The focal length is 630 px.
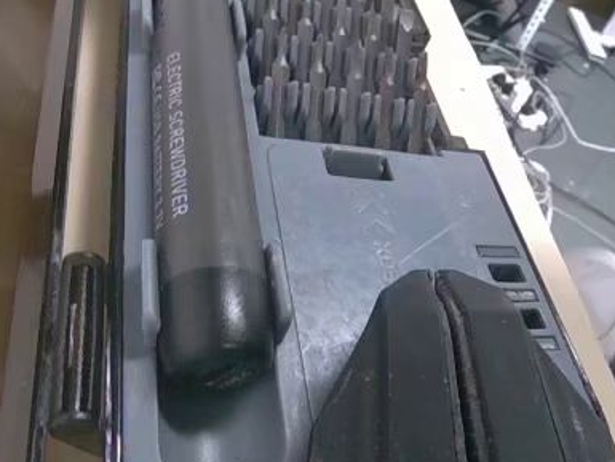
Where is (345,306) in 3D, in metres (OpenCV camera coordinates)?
(0.007, 0.013, 0.107)

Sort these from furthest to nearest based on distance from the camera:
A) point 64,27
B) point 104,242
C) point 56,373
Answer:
point 64,27
point 104,242
point 56,373

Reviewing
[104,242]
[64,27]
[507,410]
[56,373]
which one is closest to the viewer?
[507,410]

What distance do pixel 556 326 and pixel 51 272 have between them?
90 millimetres

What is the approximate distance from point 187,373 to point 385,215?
0.053m

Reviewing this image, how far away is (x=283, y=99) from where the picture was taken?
0.138 meters

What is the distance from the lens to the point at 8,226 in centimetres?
11.5

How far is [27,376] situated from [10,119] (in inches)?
2.17

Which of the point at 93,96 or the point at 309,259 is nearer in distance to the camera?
the point at 309,259

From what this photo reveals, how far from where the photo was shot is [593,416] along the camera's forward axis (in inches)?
2.57

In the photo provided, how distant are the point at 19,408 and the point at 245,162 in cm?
5.3

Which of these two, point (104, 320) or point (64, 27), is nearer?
point (104, 320)

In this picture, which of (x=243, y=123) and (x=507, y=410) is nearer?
(x=507, y=410)

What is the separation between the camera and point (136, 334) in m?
0.094

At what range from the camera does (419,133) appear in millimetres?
146

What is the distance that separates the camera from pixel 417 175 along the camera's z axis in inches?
5.33

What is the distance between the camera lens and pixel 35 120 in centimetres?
13.2

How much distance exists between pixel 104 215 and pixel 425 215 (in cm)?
6.2

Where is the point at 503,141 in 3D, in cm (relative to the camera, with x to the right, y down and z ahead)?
(5.8, -2.7, 18.3)

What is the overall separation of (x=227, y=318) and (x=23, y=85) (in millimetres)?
79

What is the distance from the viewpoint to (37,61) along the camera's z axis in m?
0.144

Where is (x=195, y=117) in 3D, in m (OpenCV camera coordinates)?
(-0.020, -0.020, 0.117)

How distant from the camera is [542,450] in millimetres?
58
